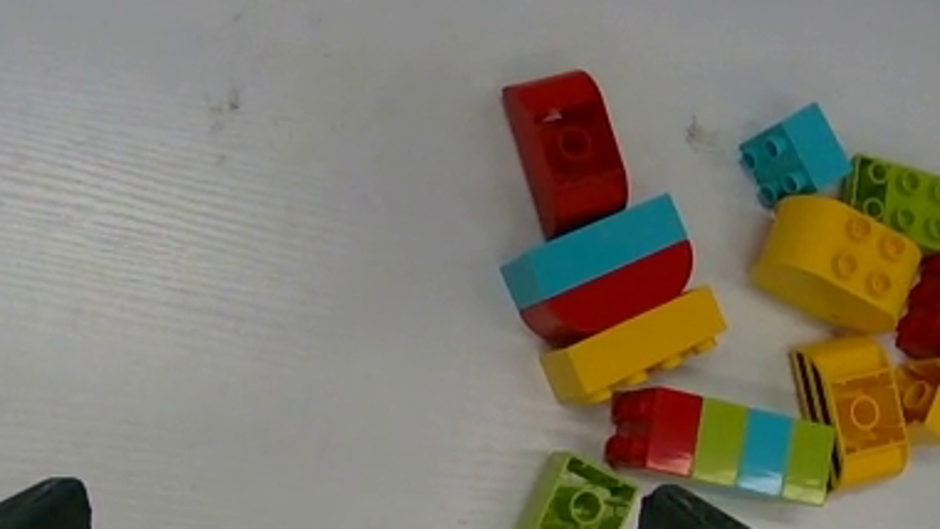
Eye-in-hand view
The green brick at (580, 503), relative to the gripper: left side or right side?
Right, as far as I can tell.
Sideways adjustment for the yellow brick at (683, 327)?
Roughly 11.3 centimeters to the right.
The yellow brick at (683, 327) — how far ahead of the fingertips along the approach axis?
Approx. 16.6 centimeters.
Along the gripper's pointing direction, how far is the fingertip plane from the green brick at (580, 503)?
The green brick at (580, 503) is 12.0 centimeters ahead.
